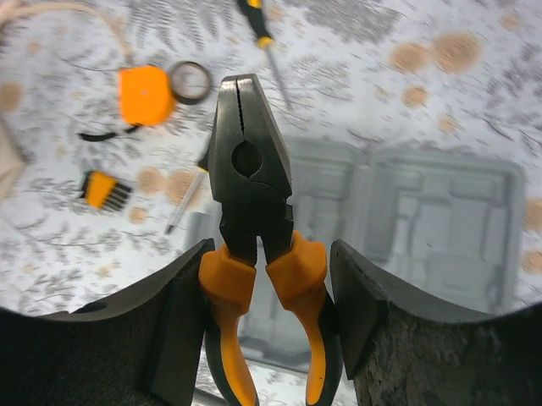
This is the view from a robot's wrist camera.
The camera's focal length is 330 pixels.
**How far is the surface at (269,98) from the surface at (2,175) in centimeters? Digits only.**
31.3

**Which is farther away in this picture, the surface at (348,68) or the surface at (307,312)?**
surface at (348,68)

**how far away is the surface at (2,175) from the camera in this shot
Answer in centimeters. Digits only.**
37.0

